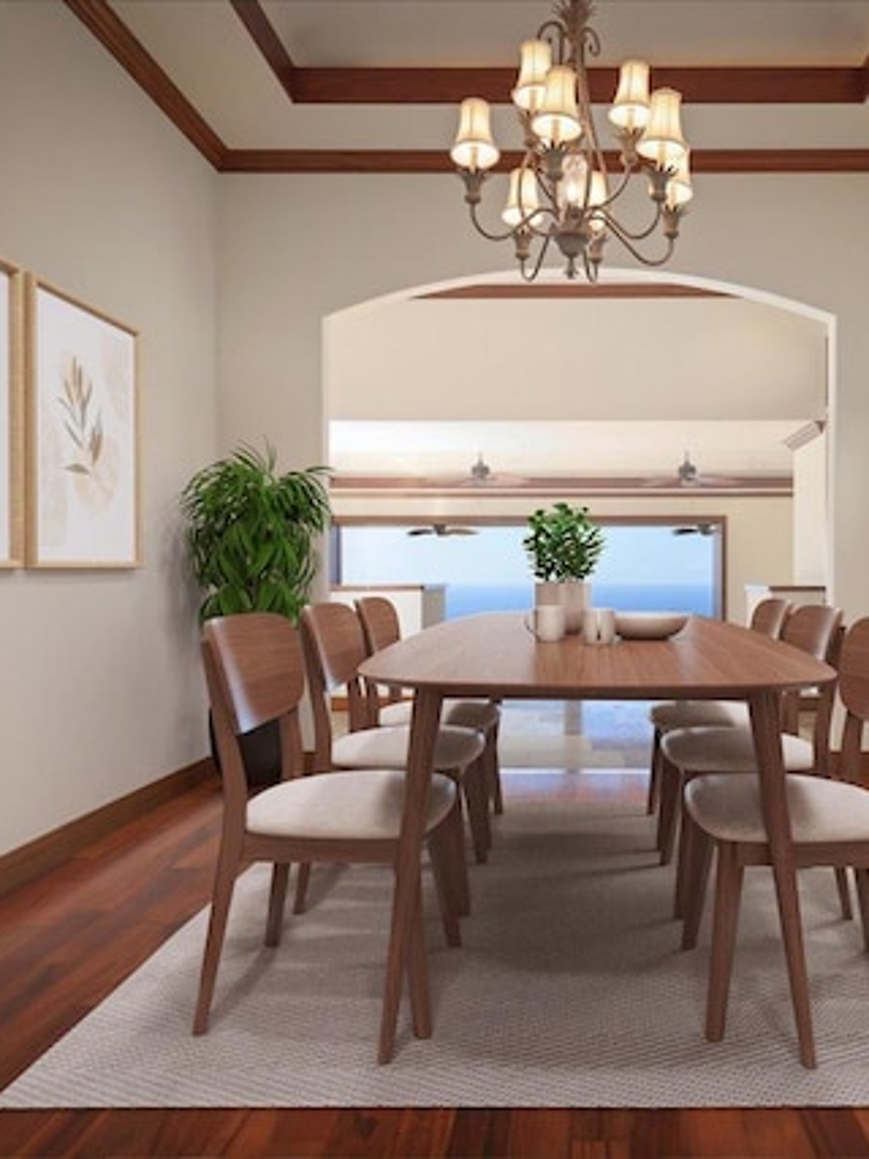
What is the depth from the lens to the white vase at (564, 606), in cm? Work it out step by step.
Edges: (555, 581), (555, 640)
Actual size across the line of sight ≈ 17.4 cm
Size in the image = 640 - 581 = 59 px
Focal length ≈ 950 px
Distance from the camera = focal length × actual size / size in the image = 950 × 17.4 / 59 = 280.2 cm
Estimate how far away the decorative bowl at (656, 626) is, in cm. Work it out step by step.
Edges: (613, 623), (688, 623)
Actual size across the line of sight ≈ 21.1 cm
Size in the image = 688 - 613 = 75 px
Distance from the camera = focal length × actual size / size in the image = 950 × 21.1 / 75 = 267.3 cm
